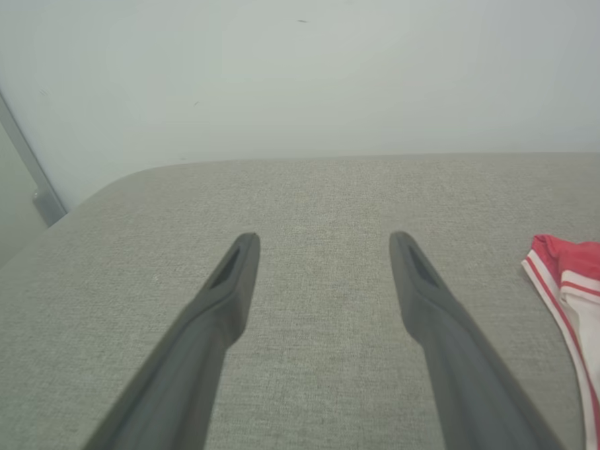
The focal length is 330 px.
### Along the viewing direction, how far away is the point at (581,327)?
approximately 18.0 cm

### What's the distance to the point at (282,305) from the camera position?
approximately 23.9 cm

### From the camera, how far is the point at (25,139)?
approximately 75.6 cm

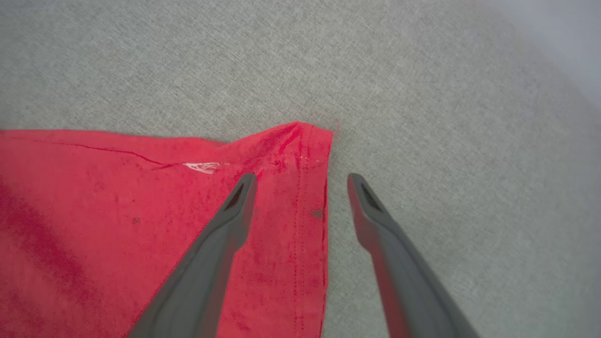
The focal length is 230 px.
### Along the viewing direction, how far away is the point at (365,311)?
approximately 15.5 cm

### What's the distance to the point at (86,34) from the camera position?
approximately 13.8 cm

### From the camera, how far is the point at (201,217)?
approximately 14.3 cm

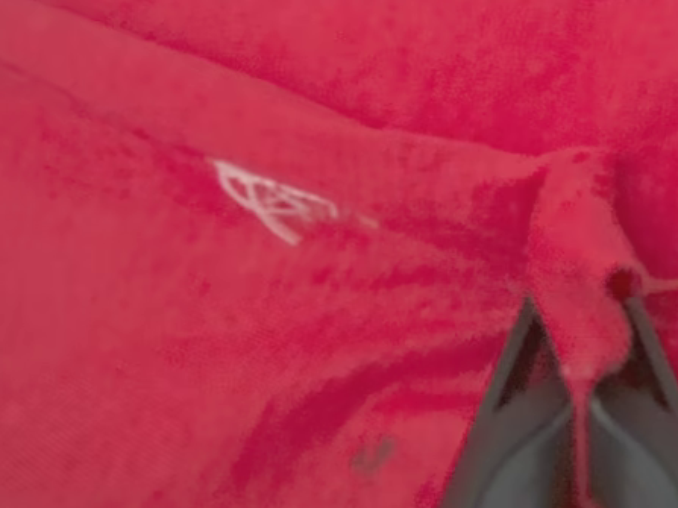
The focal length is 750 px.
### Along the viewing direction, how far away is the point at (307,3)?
approximately 12.1 cm

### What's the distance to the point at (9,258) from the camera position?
approximately 13.3 cm

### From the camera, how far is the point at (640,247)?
approximately 9.1 cm

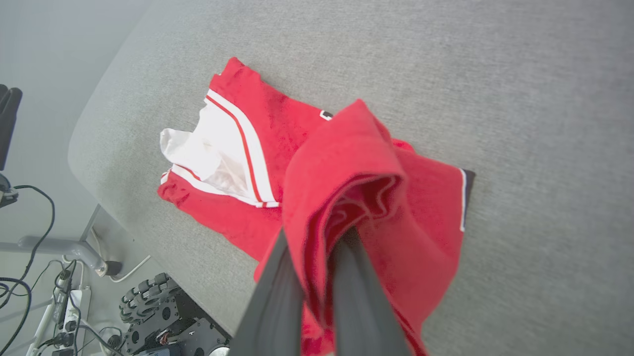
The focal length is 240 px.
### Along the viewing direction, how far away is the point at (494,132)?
approximately 16.7 cm

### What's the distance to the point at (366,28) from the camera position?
approximately 24.2 cm

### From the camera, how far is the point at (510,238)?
approximately 14.8 cm

